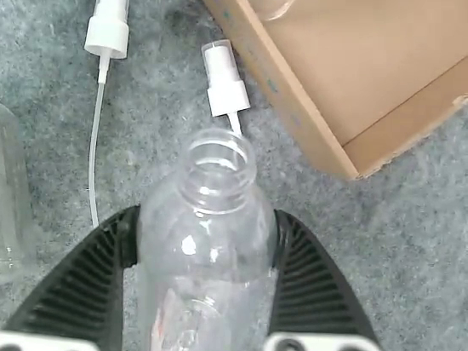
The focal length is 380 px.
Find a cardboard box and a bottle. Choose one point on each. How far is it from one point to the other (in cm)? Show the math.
Cardboard box: pixel (361, 69), depth ≈ 24.2 cm
Bottle: pixel (208, 229), depth ≈ 12.0 cm
Gap across the image ≈ 12.5 cm
Depth gap = 24.2 − 12.0 = 12.2 cm
Straight-line distance = √(gap across the image² + depth gap²) = √(12.5² + 12.2²) = 17.5 cm
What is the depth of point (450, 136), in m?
0.254
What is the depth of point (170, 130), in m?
0.236
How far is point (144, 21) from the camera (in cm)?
23.0
